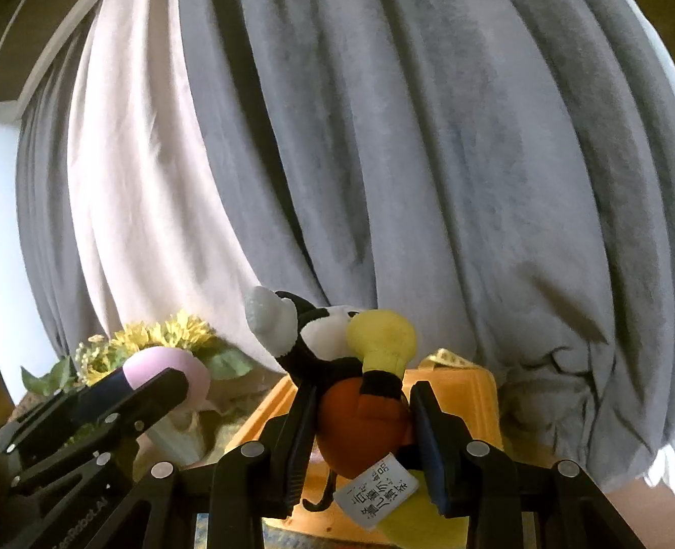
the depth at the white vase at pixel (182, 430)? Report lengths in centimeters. 44.0 centimeters.
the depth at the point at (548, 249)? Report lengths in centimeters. 27.3 centimeters.
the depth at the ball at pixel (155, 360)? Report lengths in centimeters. 14.5 centimeters.
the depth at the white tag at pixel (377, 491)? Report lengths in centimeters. 8.1 centimeters.
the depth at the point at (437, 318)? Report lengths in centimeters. 38.6 centimeters.
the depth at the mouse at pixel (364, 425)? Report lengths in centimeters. 9.2 centimeters.
